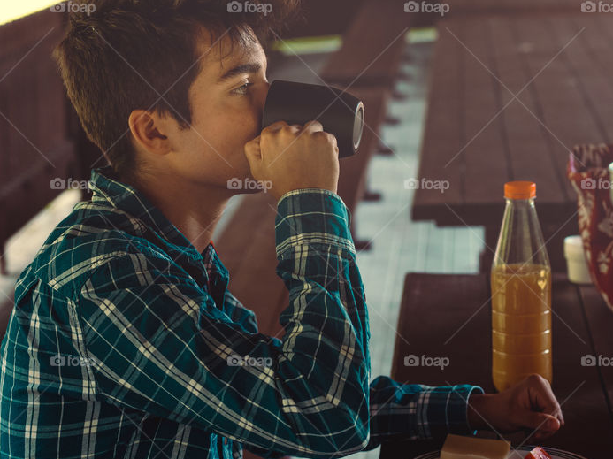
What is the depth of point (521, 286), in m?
1.43
